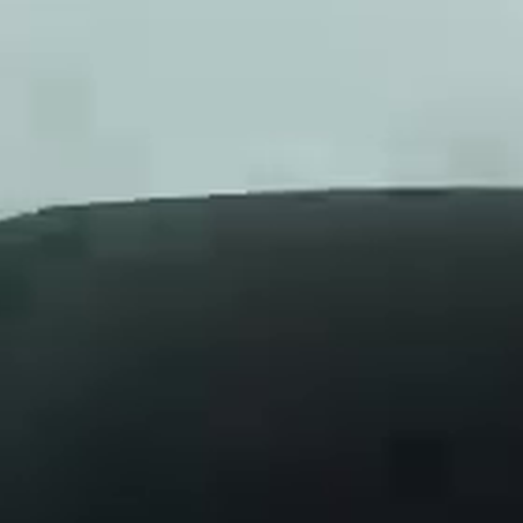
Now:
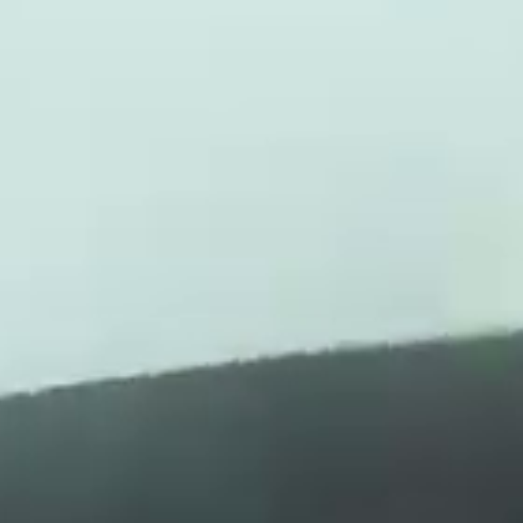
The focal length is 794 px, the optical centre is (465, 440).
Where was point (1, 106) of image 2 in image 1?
out of view
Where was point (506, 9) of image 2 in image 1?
out of view
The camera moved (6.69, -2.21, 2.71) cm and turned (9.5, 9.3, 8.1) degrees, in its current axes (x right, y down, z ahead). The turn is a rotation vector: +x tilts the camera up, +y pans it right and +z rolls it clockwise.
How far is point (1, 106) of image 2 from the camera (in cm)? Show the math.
In image 1: out of view, so can't triangulate
Depth: about 32.7 cm
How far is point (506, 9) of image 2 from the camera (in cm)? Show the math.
In image 1: out of view, so can't triangulate
Depth: about 33.9 cm
